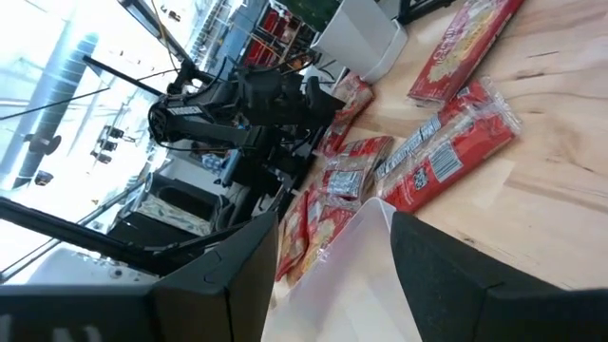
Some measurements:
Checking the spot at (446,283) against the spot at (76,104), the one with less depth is the spot at (446,283).
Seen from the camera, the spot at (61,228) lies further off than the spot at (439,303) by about 59.1 cm.
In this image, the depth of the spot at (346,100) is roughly 64.3 cm.
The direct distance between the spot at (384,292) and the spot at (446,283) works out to 26.6 cm.
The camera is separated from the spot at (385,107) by 52.3 cm.
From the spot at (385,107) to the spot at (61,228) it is 72.4 cm.
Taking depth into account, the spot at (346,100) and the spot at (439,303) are 59.8 cm apart.
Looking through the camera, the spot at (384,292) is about 31.6 cm away.
